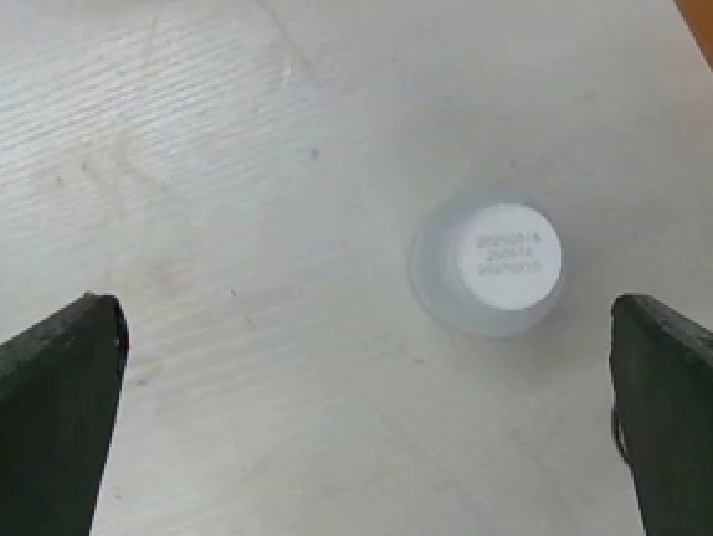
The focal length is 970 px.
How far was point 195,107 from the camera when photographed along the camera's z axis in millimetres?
357

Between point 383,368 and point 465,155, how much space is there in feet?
0.27

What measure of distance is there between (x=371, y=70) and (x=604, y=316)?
125mm

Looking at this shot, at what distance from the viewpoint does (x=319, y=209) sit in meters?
0.35

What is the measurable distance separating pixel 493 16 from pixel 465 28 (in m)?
0.01

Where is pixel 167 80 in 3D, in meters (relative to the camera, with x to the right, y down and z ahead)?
(-0.070, -0.070, 0.357)

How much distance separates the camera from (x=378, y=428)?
351mm

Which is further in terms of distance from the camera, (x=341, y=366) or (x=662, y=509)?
(x=341, y=366)

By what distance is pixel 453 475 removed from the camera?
350mm

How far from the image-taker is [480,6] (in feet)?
1.18

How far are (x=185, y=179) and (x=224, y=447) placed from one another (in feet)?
0.32

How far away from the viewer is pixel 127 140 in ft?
1.17

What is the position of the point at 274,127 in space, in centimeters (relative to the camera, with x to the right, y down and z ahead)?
(-3.0, -5.2, 35.6)

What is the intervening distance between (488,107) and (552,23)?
4.1 cm

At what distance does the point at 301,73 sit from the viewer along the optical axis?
35.8cm

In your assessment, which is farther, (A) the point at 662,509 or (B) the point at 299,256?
(B) the point at 299,256

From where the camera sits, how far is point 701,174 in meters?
0.36

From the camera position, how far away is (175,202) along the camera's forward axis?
355 millimetres

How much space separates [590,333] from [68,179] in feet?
0.65

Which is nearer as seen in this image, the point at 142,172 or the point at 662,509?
the point at 662,509

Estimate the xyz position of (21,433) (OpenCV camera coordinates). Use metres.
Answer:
(-0.037, 0.018, 0.108)
